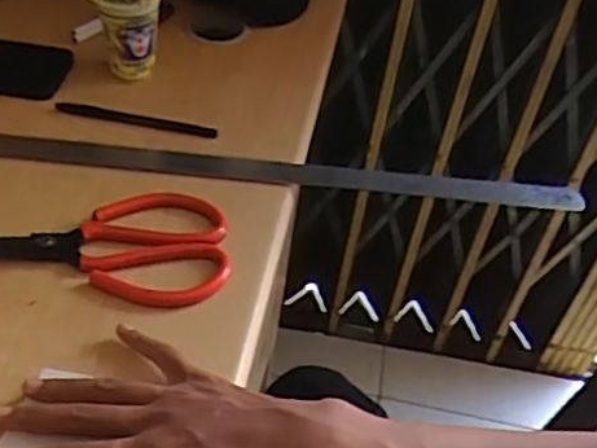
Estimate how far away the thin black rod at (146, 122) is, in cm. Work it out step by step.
Edges: (54, 105), (218, 134)
Actual size ~ 14.5 cm
Size in pixels = sqrt((218 - 54)**2 + (134 - 105)**2) = 167 px
Focal length ~ 750 px
Depth = focal length * actual size / size in pixels = 750 * 14.5 / 167 = 65.1 cm
